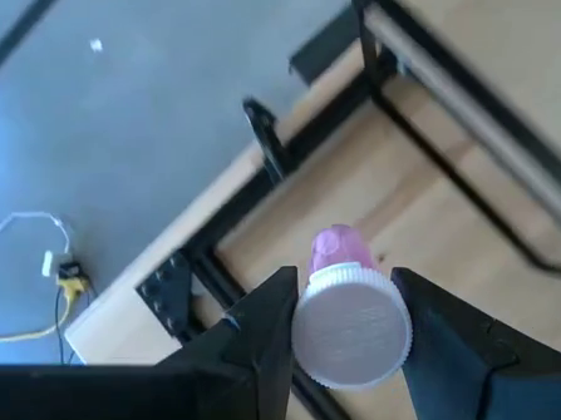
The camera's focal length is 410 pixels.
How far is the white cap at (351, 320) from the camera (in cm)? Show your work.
Real size ≈ 2.8 cm
Endpoints: (351, 263), (351, 389)
Size in pixels = 389 - 263 = 126 px
Distance = focal length × real size / size in pixels = 410 × 2.8 / 126 = 9.1 cm
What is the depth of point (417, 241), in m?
0.351
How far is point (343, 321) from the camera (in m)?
0.090
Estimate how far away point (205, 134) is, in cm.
131.3
